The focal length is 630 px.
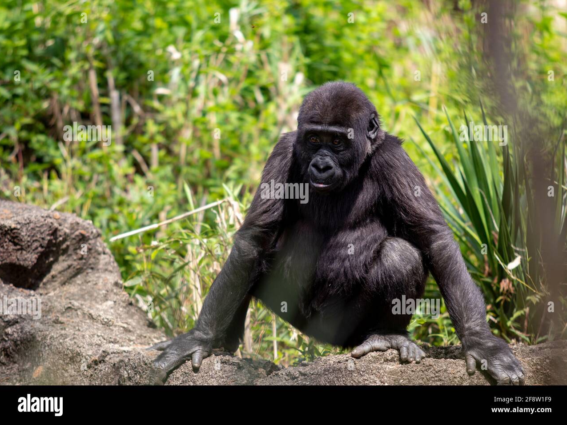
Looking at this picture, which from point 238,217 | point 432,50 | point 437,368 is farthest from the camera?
point 432,50

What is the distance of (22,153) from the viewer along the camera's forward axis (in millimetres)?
9272

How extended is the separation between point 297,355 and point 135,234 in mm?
2164

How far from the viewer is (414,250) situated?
4.56 metres

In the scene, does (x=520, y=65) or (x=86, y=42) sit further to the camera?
(x=86, y=42)

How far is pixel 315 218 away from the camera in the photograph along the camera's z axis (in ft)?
16.3

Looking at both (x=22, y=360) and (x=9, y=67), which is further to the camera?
(x=9, y=67)

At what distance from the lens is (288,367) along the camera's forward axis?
4.41 m

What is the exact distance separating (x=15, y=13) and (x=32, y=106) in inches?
58.9

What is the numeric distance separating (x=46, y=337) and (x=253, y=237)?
1.83 meters

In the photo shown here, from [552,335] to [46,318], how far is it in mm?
4136

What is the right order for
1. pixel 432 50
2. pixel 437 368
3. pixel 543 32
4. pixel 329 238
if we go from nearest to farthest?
1. pixel 437 368
2. pixel 329 238
3. pixel 432 50
4. pixel 543 32

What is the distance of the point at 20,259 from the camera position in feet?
18.0

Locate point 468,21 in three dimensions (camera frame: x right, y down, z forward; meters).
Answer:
(0.63, -0.66, 2.17)

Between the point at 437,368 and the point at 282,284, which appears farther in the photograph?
the point at 282,284

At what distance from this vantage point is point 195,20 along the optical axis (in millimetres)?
9346

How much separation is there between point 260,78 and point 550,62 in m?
4.28

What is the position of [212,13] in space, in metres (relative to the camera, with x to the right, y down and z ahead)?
(-1.08, -3.02, 9.59)

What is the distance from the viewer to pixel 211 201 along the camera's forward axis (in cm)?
802

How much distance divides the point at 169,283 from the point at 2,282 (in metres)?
1.64

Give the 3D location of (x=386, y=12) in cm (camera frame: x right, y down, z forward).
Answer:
(213, -415, 1311)

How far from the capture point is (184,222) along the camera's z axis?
768 cm

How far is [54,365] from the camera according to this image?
16.0 feet
